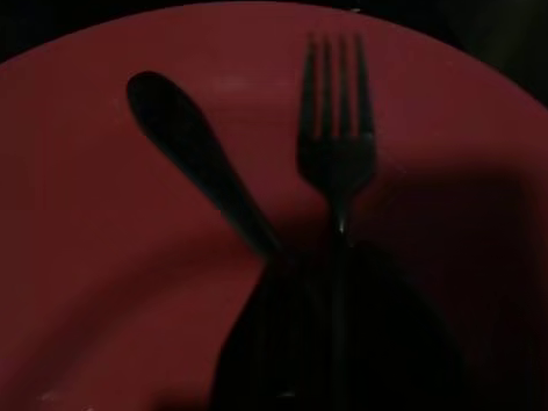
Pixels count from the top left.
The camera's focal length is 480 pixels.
[request] what is distance of the spot at (132, 237) to the camera
[reply] 13.2 cm
[request] How far are the fork located at (336, 135) and the spot at (19, 300) from each other?
[reply] 8.9 cm
[request] The fork located at (336, 135) — depth?
[reply] 12.6 cm
[request] Under 20 cm from the camera, the spot at (52, 300)? True or false?
[reply] true
